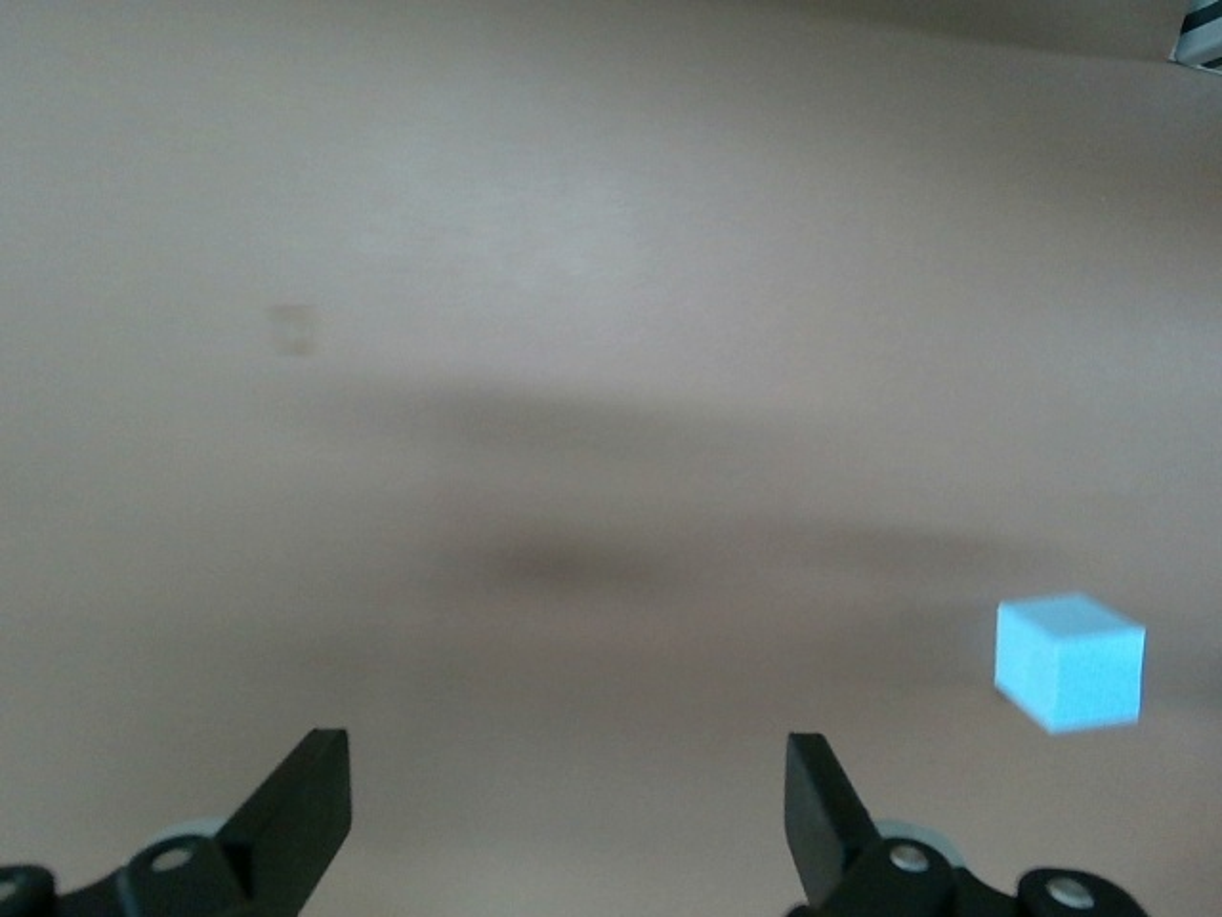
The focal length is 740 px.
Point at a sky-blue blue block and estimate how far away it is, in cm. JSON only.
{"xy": [1072, 654], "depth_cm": 44.9}
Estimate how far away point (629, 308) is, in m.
0.44
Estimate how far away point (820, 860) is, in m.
0.12
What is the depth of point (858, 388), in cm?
46.0
